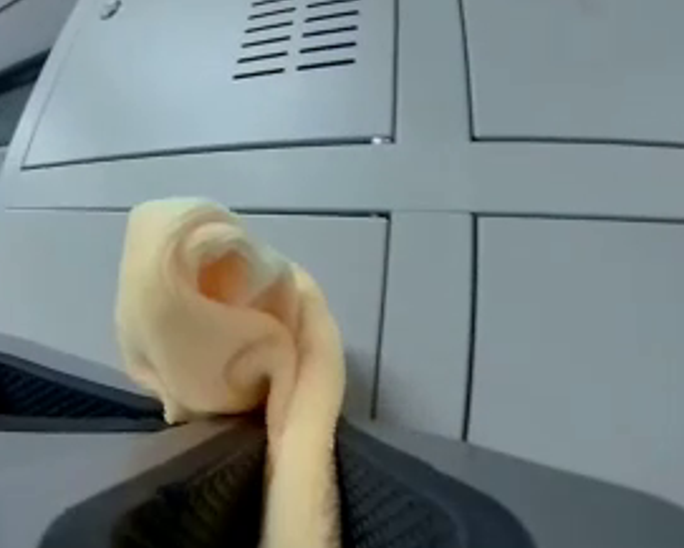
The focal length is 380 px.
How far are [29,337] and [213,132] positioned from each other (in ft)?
0.521

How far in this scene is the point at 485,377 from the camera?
0.413 feet

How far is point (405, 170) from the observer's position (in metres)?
0.147

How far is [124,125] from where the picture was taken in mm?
191

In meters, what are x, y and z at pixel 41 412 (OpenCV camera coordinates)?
(-0.096, 0.049, 0.100)

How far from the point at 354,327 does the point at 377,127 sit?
0.082 meters

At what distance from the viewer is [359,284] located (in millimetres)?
142

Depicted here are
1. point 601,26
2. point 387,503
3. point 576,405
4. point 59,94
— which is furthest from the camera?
point 59,94

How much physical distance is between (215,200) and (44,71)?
0.244 m

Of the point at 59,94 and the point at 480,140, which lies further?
the point at 59,94

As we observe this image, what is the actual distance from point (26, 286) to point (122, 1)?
0.769 feet

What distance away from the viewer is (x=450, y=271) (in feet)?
0.444

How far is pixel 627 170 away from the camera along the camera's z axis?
126 millimetres

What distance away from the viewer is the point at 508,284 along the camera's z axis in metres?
0.130

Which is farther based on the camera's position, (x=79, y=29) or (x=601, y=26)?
(x=79, y=29)

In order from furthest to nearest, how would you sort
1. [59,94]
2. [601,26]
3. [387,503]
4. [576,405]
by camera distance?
[59,94] → [601,26] → [576,405] → [387,503]

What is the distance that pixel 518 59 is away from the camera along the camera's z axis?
144 mm

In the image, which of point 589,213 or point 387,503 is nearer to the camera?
point 387,503

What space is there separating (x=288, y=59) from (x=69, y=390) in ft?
0.568

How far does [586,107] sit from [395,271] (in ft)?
0.337

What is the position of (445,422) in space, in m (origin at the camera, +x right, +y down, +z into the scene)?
(0.035, 0.050, 0.126)

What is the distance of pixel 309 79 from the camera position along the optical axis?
0.167 meters

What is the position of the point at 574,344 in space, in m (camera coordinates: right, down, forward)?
(0.078, 0.025, 0.121)
